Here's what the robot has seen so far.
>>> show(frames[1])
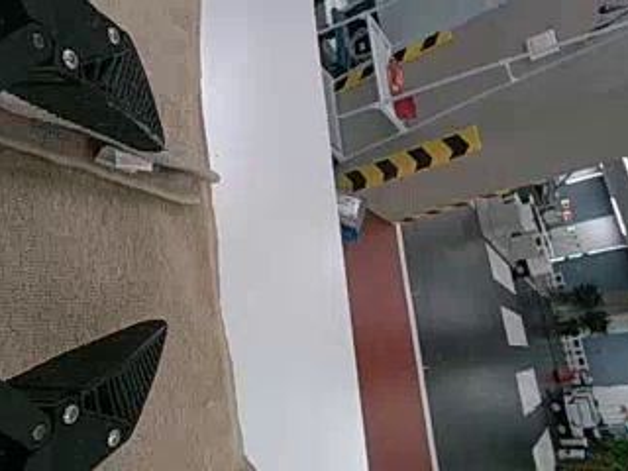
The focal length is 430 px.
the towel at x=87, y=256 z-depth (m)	0.23
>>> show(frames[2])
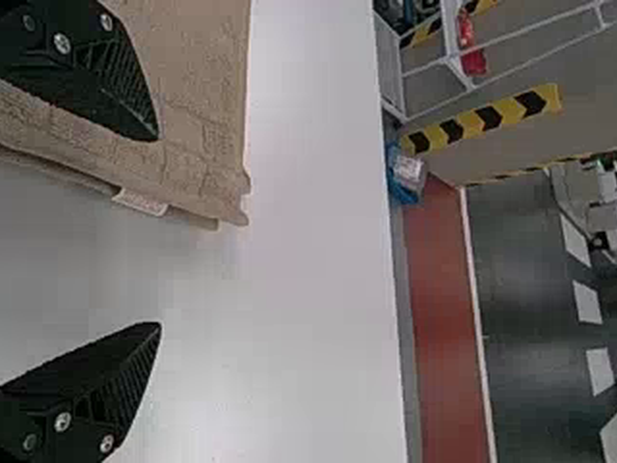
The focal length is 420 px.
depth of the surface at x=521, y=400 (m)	3.18
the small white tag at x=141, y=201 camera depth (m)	0.23
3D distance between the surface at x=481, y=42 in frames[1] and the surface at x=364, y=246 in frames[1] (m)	1.27
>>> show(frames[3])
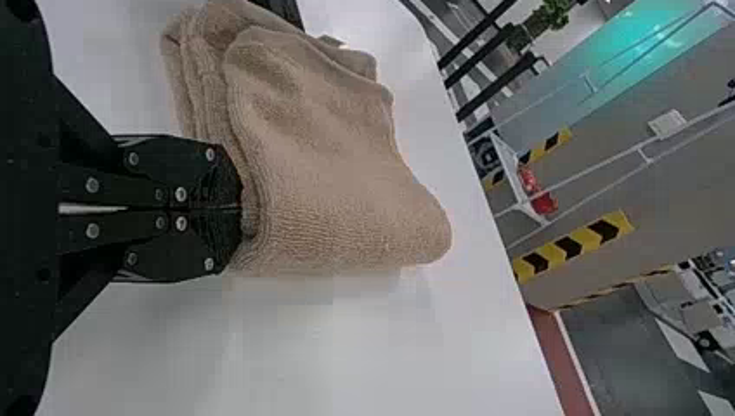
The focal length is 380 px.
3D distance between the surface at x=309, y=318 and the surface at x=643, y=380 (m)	4.50
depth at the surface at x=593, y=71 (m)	2.16
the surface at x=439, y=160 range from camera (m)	0.50
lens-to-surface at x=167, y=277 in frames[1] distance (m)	0.26
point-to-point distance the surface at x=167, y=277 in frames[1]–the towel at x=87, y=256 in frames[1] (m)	0.05
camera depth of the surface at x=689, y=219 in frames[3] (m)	1.81
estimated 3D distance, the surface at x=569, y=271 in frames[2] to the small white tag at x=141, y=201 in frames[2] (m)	6.63
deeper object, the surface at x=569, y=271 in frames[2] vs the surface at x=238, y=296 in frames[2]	surface at x=569, y=271 in frames[2]
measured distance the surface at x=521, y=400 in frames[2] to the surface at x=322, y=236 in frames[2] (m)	3.52
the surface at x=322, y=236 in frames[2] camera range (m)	0.36
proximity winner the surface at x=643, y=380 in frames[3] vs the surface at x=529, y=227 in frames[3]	surface at x=529, y=227 in frames[3]
